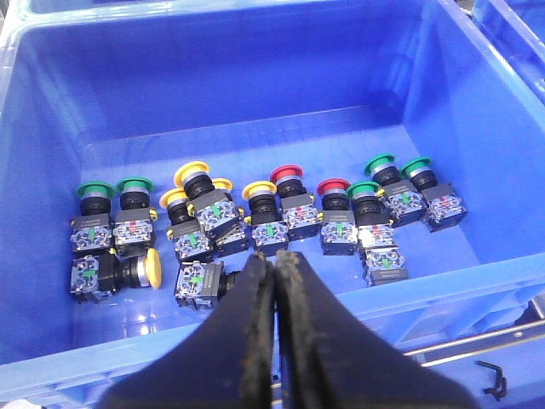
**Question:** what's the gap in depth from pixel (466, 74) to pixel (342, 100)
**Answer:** 14.3 centimeters

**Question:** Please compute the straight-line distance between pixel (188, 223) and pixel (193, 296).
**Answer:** 7.4 centimeters

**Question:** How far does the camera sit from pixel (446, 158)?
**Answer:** 45.4 centimeters

